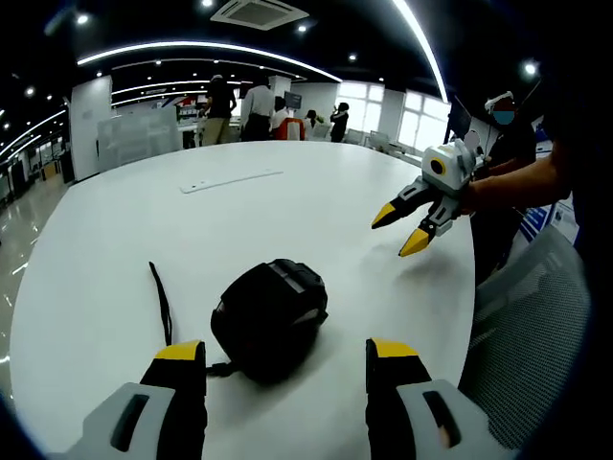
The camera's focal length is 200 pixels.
Operator: Okay, the surface at (373, 143) versus the tape measure at pixel (269, 317): which one's closer to the camera?
Robot: tape measure at pixel (269, 317)
Operator: In the actual world, the surface at (375, 261) is how far from the tape measure at pixel (269, 317)? Measure in centimeters. A rough figure will do. Leave out the unit.
Robot: 22
Operator: In this picture, how far from the camera is the surface at (311, 180)? Measure in centimeters. A rough figure will do. Leave out the unit.
Robot: 53
